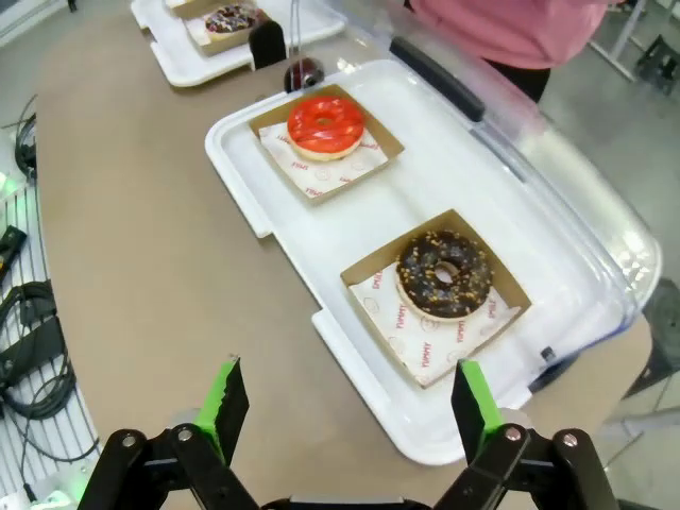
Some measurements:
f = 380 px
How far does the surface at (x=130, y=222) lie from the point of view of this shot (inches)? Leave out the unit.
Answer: 16.3
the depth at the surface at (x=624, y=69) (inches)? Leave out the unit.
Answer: 81.9
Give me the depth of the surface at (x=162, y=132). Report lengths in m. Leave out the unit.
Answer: 0.474
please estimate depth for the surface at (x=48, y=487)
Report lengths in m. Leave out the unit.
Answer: 0.374
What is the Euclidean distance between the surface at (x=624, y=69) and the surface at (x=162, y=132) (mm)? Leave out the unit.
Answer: 3167
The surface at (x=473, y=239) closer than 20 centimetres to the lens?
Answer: no
